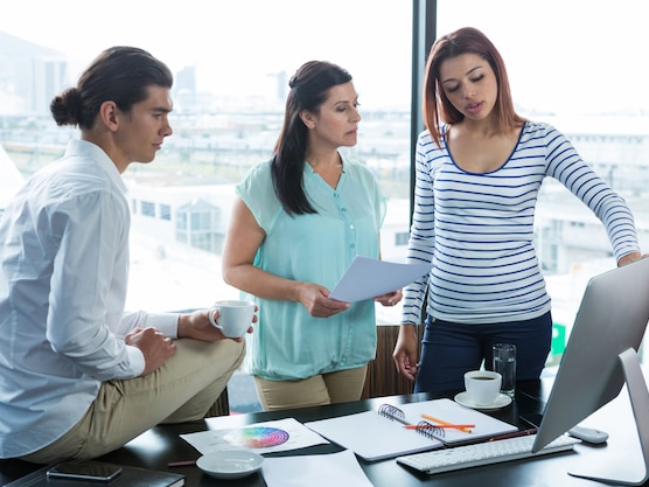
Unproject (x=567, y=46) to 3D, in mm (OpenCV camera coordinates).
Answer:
(1038, -841, 3523)

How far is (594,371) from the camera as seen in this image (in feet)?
4.61

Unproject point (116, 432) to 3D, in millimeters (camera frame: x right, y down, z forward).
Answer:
(-387, 351, 1539)

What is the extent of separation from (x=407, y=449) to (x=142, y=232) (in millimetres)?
1569

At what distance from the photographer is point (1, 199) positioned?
2.62 metres

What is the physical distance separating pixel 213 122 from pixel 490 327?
127 centimetres

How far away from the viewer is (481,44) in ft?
7.28

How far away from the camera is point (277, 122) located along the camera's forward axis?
2.98 meters

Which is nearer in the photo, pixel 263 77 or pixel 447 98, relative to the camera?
pixel 447 98

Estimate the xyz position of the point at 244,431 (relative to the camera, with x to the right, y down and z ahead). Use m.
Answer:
(-0.16, 0.37, 1.63)

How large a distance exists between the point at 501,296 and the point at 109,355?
1062mm

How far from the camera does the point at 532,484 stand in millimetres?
1403

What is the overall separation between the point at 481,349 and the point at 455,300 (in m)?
0.15

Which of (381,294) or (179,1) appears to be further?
(179,1)

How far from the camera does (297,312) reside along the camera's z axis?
2319mm

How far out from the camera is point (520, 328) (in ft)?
7.08

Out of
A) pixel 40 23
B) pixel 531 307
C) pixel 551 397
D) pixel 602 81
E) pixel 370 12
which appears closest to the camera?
pixel 551 397

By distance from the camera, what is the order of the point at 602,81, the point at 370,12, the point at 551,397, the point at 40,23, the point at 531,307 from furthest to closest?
the point at 602,81
the point at 370,12
the point at 40,23
the point at 531,307
the point at 551,397

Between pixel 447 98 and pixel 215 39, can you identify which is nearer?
pixel 447 98

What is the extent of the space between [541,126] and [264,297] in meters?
0.88

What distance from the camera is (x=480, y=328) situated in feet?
7.12

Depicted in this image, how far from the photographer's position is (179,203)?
2.88m

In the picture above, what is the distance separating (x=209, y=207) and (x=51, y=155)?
21.9 inches
